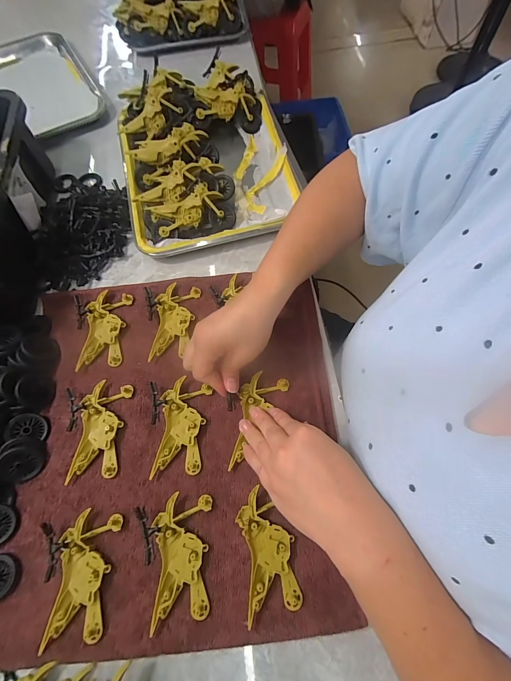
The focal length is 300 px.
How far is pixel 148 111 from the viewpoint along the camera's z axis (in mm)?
507

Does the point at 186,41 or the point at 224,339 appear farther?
the point at 186,41

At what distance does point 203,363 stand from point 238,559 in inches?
7.36

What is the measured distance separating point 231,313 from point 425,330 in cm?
16.8

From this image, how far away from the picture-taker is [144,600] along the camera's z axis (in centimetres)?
26.1

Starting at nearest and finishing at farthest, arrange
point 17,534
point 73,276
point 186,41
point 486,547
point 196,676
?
point 486,547 → point 196,676 → point 17,534 → point 73,276 → point 186,41

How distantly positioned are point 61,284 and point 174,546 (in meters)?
0.366

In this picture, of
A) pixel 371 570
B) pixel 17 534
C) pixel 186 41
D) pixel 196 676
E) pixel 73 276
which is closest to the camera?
pixel 371 570

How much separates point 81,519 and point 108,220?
385mm

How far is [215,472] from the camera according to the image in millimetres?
306

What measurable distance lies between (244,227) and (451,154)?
26.4 cm

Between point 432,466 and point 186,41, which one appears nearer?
point 432,466

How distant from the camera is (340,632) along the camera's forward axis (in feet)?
0.790

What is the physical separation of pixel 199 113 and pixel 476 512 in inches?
24.99

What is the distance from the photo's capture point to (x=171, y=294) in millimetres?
396

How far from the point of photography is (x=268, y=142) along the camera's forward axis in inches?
20.35

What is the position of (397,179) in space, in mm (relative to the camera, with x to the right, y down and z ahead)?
(135, -151, 289)

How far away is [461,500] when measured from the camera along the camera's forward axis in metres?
0.170

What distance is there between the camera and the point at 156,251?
1.387ft

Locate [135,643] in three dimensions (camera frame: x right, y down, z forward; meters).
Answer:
(-0.102, 0.261, 0.247)

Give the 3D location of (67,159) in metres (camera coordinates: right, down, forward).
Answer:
(-0.330, -0.315, 0.566)

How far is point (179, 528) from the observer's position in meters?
0.280
